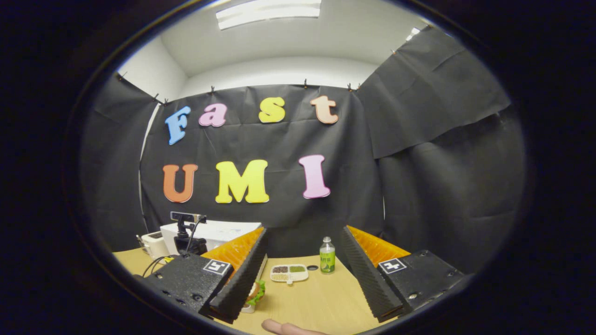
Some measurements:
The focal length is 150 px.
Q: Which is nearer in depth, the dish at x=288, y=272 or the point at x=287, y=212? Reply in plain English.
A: Of the dish at x=288, y=272 and the point at x=287, y=212, nearest the camera position is the dish at x=288, y=272.
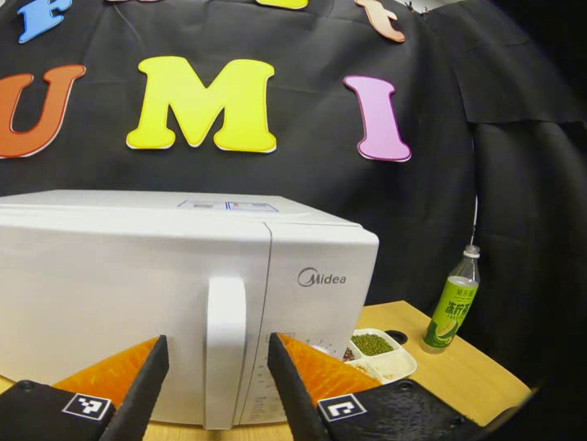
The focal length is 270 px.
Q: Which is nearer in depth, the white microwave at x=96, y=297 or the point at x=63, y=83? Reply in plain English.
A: Of the white microwave at x=96, y=297 and the point at x=63, y=83, nearest the camera position is the white microwave at x=96, y=297.
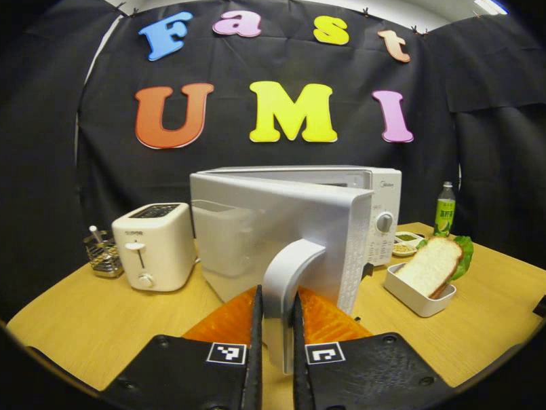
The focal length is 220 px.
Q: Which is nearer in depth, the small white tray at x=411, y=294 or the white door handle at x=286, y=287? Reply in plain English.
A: Of the small white tray at x=411, y=294 and the white door handle at x=286, y=287, nearest the camera position is the white door handle.
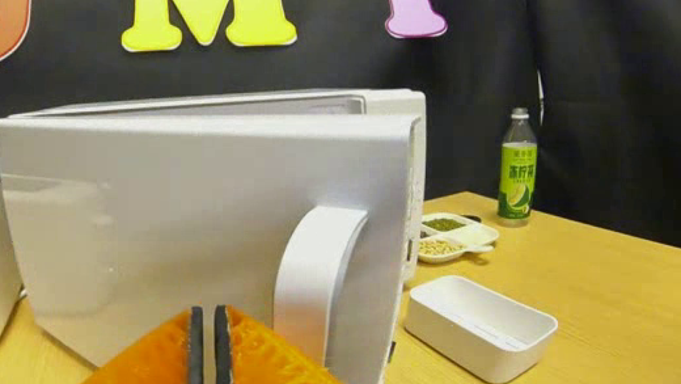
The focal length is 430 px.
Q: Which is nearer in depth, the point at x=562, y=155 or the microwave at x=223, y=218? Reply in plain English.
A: Of the point at x=562, y=155 and the microwave at x=223, y=218, nearest the camera position is the microwave at x=223, y=218.
